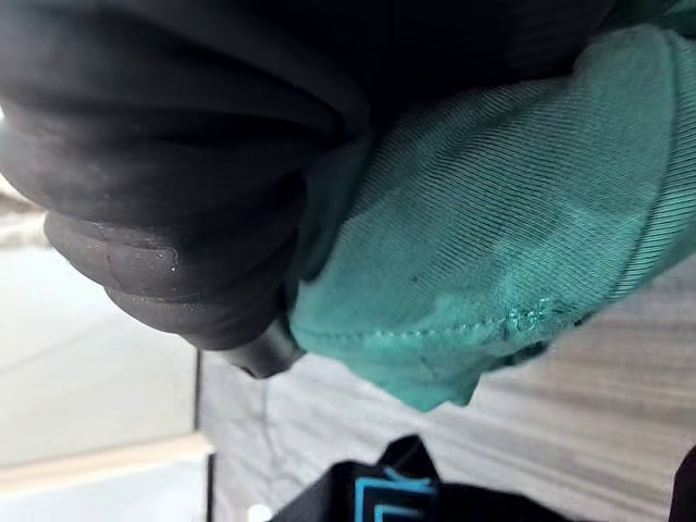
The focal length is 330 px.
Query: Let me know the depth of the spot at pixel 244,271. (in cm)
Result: 6.3
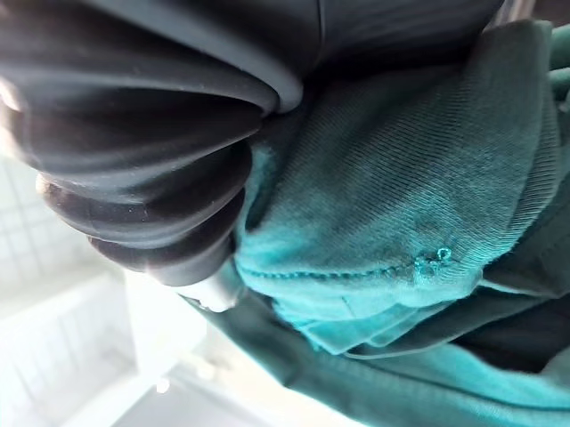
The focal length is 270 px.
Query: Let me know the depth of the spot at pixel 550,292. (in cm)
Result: 9.9
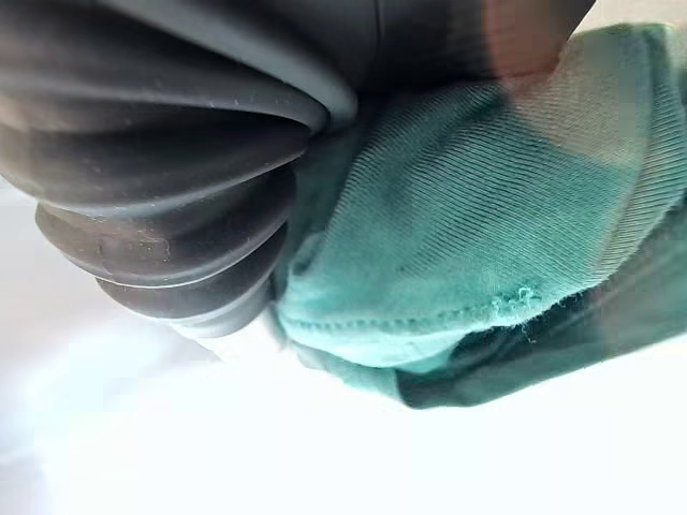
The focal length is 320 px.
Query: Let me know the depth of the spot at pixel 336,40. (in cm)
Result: 5.6
